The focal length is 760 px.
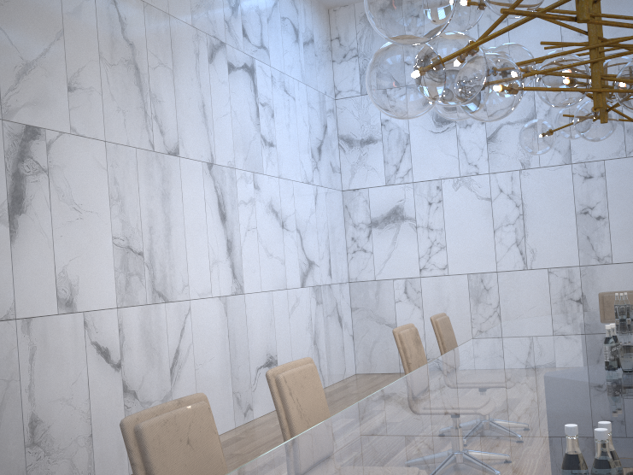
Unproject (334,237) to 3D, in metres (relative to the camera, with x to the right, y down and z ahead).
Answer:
(0.24, 0.00, 9.93)

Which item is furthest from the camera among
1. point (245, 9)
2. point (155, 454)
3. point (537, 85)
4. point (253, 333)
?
point (245, 9)

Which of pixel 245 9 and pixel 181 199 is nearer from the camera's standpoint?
pixel 181 199

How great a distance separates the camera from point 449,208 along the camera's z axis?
9764 millimetres

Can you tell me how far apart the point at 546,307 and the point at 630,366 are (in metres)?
6.07

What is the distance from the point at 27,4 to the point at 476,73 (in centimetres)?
352

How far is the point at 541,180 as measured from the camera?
9.34m

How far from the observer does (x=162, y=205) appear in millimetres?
6347

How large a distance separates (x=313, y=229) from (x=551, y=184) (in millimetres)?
2974

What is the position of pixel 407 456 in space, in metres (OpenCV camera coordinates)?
(0.27, 0.64, 2.19)

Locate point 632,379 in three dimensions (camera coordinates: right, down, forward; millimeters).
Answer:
(1356, 610, 3199)

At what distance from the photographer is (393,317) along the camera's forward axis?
32.9 ft

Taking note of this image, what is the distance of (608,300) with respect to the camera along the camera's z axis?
7503mm

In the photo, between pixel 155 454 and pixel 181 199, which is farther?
pixel 181 199

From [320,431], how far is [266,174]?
5.78 metres

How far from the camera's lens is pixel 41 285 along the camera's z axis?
4.98 metres

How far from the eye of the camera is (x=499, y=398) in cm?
300

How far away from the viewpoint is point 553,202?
9268 millimetres

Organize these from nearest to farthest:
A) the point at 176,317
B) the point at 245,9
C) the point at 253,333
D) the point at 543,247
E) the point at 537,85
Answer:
the point at 537,85 < the point at 176,317 < the point at 253,333 < the point at 245,9 < the point at 543,247

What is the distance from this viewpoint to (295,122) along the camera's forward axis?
9.07 meters

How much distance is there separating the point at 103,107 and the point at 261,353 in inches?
123

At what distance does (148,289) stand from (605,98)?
12.0ft

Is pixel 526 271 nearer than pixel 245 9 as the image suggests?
No
